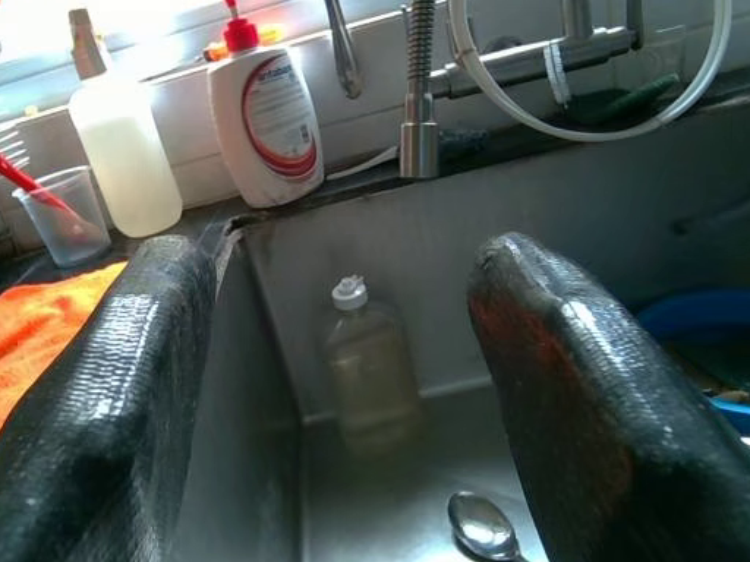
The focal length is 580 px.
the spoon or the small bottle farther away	the small bottle
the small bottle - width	7.5 cm
